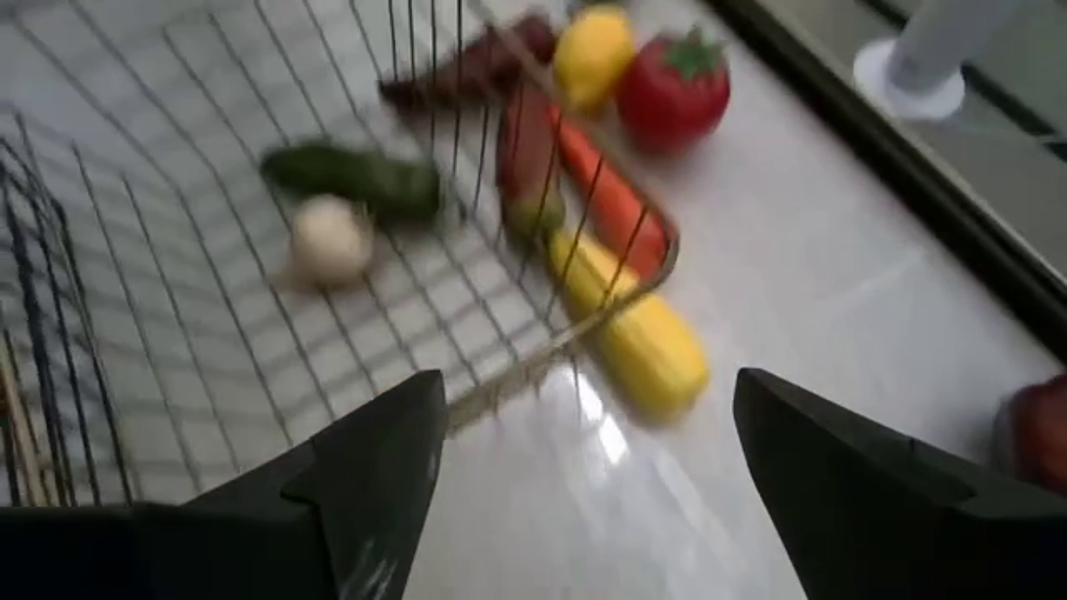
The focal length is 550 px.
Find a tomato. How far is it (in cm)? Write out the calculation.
Location: (672, 92)
Edges: (620, 117), (726, 64)
Span in pixels = sqrt((726 - 620)^2 + (117 - 64)^2) = 119 px
Real span ≈ 6.7 cm
Distance = focal length * real span / span in pixels = 550 * 6.7 / 119 = 31.0 cm
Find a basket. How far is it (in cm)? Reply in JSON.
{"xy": [179, 367], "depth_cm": 30.6}
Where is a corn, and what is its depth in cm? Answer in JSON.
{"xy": [651, 350], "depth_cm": 26.9}
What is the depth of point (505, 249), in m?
0.335
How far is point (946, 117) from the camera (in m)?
1.440
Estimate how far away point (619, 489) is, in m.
0.275
